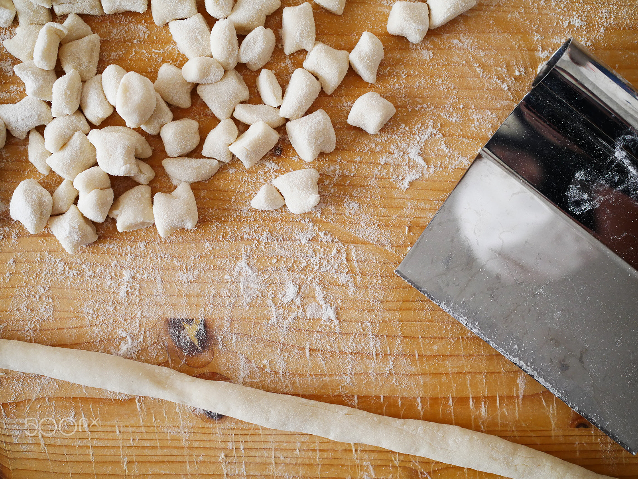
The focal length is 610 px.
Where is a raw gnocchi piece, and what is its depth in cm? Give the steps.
Location: (190, 169)
Edge pixels: (164, 169), (219, 168)
Span in the image = √((219 - 164)² + (169 - 168)²) = 55 px
True span ≈ 2.2 cm
Distance from the camera = focal length · true span / span in the image = 610 · 2.2 / 55 = 24.4 cm
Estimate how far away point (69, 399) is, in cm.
25.0
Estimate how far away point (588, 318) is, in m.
0.235
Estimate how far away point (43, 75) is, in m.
0.242
